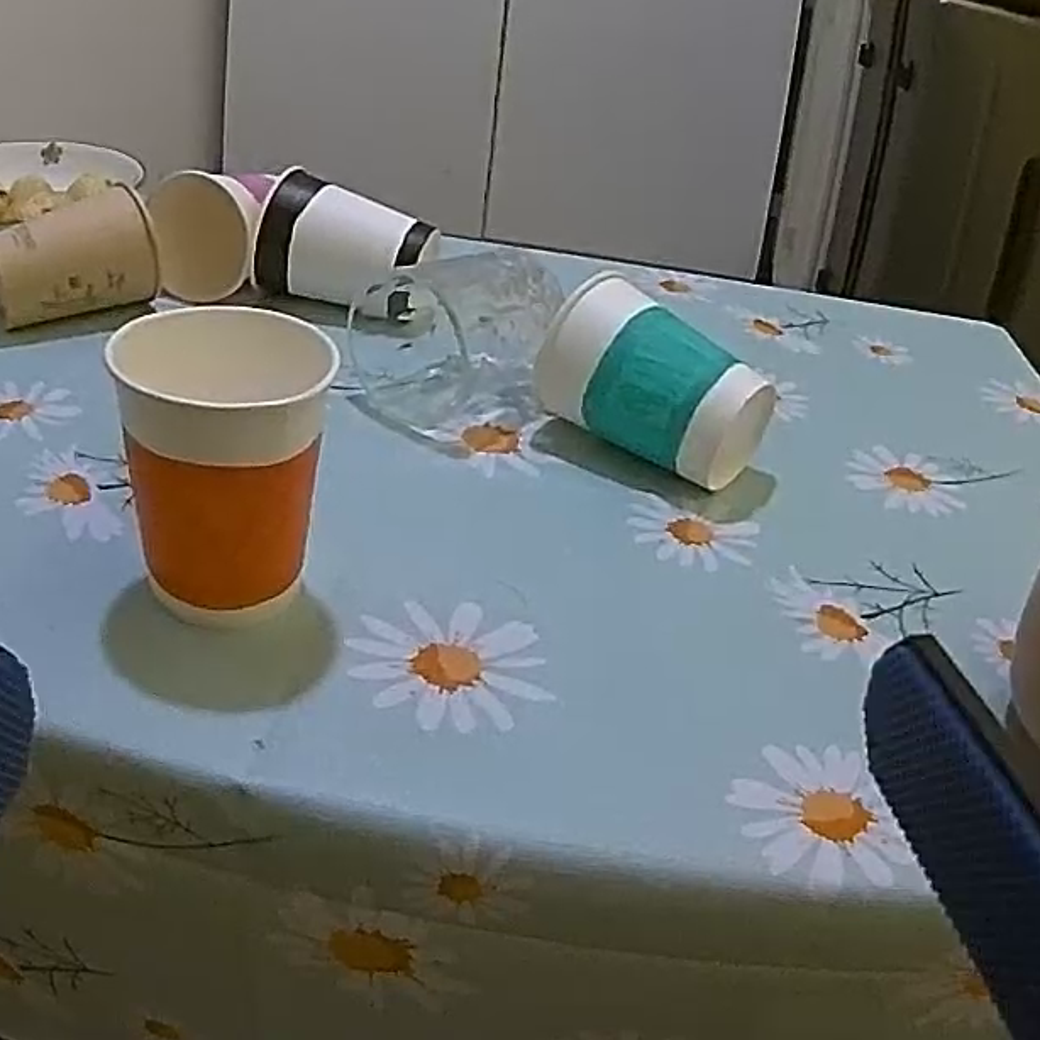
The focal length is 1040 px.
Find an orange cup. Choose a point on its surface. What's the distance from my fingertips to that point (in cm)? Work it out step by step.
Where the fingertips would meet: at (449, 653), depth: about 12.9 cm
Orange cup: at (224, 463), depth: about 30.2 cm
Ahead = object depth - fingertip depth = 30.2 - 12.9 = 17.3 cm
Right of the fingertips: about -6.5 cm
Down from the fingertips: about -0.8 cm
Straight-line distance = sqrt(ahead^2 + right^2 + down^2) = sqrt(17.3^2 + (-6.5)^2 + (-0.8)^2) = 18.5 cm
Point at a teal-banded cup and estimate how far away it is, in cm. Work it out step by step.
Location: (656, 403)
Opposite edges: (552, 324), (756, 451)
Span in pixels = sqrt((756 - 552)^2 + (451 - 324)^2) = 240 px
True span: about 10.5 cm
Depth = focal length * true span / span in pixels = 1040 * 10.5 / 240 = 45.5 cm
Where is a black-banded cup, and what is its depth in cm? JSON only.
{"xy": [334, 243], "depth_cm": 56.2}
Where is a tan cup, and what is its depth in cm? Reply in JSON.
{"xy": [68, 256], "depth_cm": 52.0}
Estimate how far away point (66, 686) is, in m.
0.301
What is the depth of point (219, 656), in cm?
32.3
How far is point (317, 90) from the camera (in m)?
1.831
